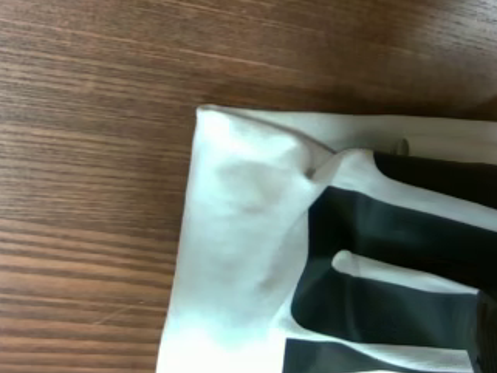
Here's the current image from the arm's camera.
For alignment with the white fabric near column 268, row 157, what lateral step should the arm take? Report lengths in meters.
Right by 0.013 m
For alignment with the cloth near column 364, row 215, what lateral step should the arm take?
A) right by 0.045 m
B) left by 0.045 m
A
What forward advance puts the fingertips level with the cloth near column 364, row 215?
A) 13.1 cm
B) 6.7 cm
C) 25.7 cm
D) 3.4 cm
B
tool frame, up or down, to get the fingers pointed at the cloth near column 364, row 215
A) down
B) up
A
